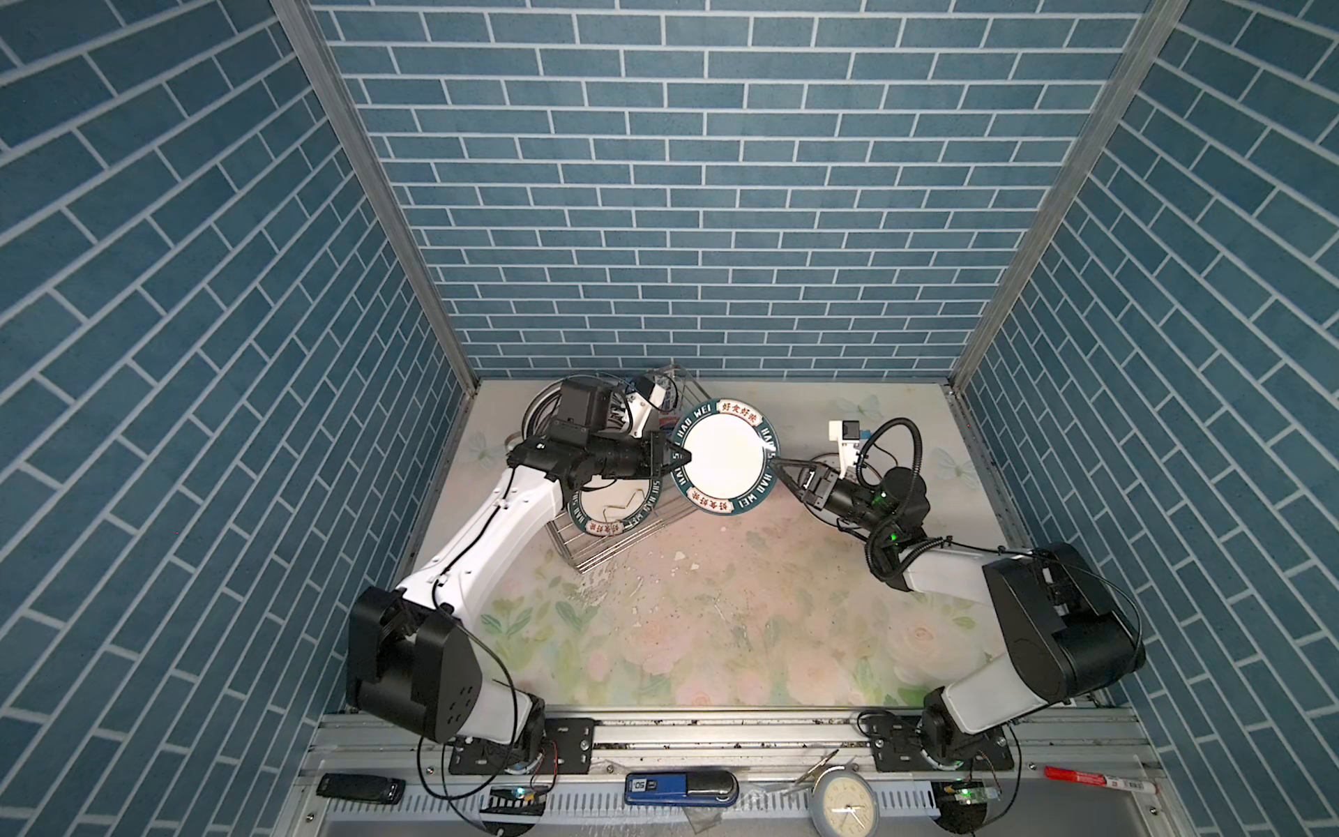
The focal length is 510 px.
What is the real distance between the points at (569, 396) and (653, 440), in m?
0.131
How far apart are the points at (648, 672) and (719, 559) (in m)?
0.230
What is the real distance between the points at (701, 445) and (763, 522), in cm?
28.4
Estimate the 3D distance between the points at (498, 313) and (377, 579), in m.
0.577
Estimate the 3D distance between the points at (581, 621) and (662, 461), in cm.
36.4
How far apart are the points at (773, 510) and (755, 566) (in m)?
0.124
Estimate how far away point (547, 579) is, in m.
0.922
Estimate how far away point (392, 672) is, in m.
0.443
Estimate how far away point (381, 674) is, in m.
0.443
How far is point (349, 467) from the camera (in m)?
0.837
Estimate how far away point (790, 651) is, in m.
0.847
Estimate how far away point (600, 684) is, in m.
0.808
